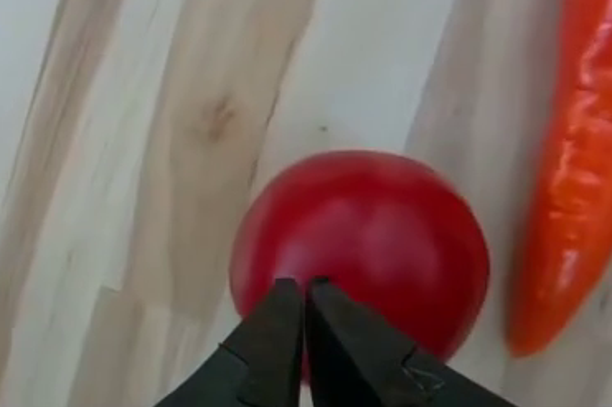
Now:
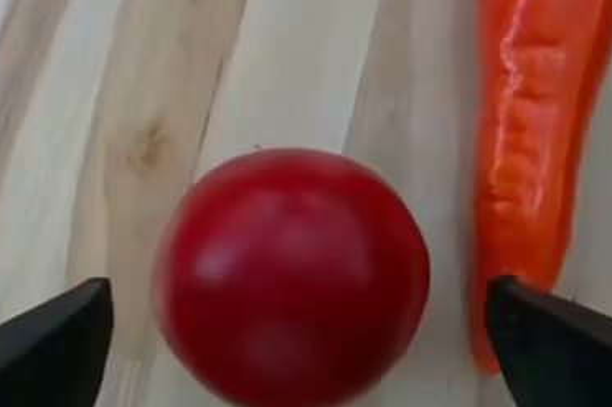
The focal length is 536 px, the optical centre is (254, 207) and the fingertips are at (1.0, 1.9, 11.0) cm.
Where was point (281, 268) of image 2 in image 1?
[360, 271]
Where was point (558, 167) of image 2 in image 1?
out of view
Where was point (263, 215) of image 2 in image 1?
[342, 220]
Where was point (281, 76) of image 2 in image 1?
[351, 61]
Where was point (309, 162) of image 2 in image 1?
[384, 169]
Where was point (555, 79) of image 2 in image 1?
out of view
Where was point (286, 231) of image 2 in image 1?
[364, 238]
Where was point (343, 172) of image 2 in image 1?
[417, 181]
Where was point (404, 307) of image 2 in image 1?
[466, 309]
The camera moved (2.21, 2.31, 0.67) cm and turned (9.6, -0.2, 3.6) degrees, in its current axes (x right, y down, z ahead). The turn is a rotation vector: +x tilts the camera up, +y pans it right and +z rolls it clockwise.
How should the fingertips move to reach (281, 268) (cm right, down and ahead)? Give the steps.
In image 1: (360, 271)
Lens distortion: small
Corrected for the turn = (360, 271) rotated by (-9.6, 0.2, -3.6) degrees = (372, 358)
Shift in x = 372 - 281 = 91 px
Pixels from centre = 372 - 254 = 118 px
Depth = (focal length * move right - pixels from centre * move ahead) / shift = (536 * 2.21 - 118 * 0.67) / 91 = (1184.56 - 79.06) / 91 = 1105.5 / 91 = 12.1 cm
Right of the camera = (x - centre x) * depth / focal length = (281 - 254) * 12.1 / 536 = 0.6 cm
Down from the camera = (y - centre y) * depth / focal length = (268 - 207) * 12.1 / 536 = 1.4 cm
Offset = (right, down, depth) - fingertips = (0.6, 1.4, 12.1) - (1.0, 1.9, 11.0) = (-0.4, -0.5, 1.1) cm
Would closing now pinch that exact spot? maybe
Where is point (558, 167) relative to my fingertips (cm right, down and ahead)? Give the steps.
In image 1: out of view, so can't triangulate
Depth ~ 14.0 cm
Right of the camera = (x - centre x) * depth / focal length = (558 - 254) * 14.0 / 536 = 7.9 cm
Down from the camera = (y - centre y) * depth / focal length = (167 - 207) * 14.0 / 536 = -1.0 cm
Offset = (right, down, depth) - fingertips = (7.9, -1.0, 14.0) - (1.0, 1.9, 11.0) = (6.9, -2.9, 3.0) cm
Would closing now pinch that exact spot? no
